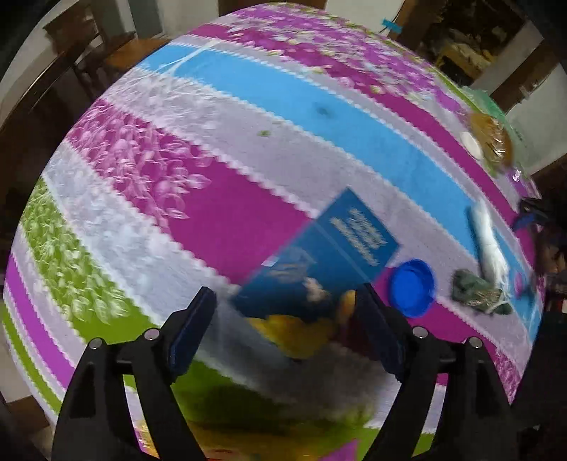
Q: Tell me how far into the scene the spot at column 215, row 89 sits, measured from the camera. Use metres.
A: 0.139
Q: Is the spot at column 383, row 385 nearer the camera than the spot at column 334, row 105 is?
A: yes
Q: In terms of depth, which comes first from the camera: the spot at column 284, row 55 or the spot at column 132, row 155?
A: spot at column 132, row 155
